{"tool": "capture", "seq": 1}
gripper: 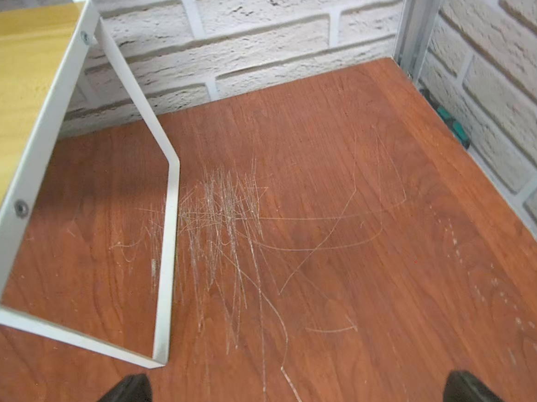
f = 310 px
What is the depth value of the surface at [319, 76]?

42.2 cm

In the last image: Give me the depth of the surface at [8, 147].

15.5 cm

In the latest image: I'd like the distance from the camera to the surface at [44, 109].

16.9 cm

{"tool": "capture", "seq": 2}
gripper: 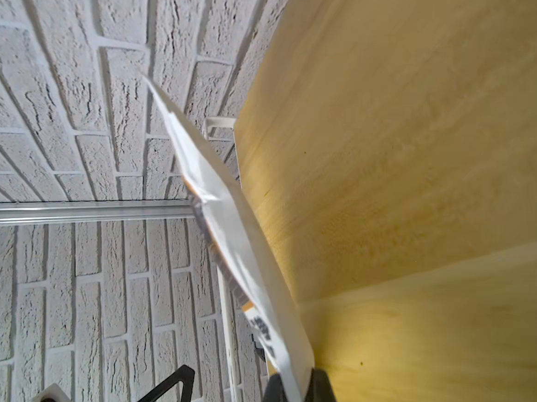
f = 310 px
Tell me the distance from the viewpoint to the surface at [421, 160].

8.6 cm

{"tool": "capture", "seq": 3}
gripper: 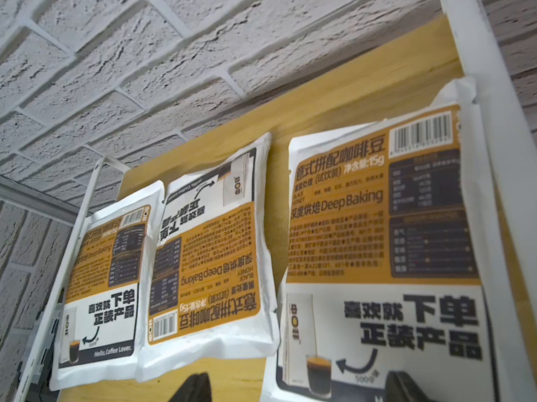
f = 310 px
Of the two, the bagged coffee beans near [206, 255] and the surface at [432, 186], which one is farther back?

the bagged coffee beans near [206, 255]

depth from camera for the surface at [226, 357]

15.2 cm

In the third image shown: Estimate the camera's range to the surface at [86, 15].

32.9 cm

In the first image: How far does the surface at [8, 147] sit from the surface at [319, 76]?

35.3 cm

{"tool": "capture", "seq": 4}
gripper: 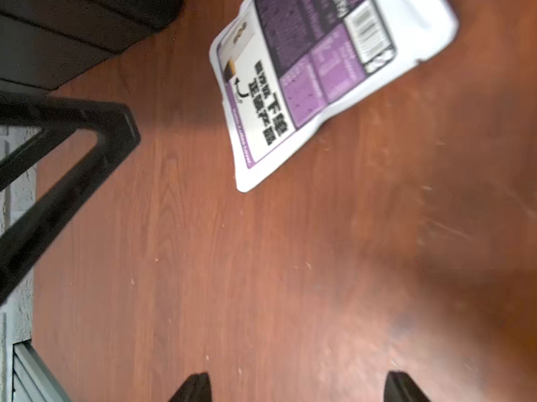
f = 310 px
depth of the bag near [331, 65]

14.0 cm

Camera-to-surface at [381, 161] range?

13.0 cm

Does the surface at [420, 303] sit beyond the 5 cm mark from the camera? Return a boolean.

true

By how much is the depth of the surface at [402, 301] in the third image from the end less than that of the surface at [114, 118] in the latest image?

4.3 cm

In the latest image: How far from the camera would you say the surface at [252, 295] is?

17.9 cm

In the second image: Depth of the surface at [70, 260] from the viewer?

70.0 cm

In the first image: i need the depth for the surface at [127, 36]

35.9 cm

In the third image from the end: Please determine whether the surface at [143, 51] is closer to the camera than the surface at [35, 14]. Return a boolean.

false

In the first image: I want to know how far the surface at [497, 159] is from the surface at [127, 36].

43.2 cm

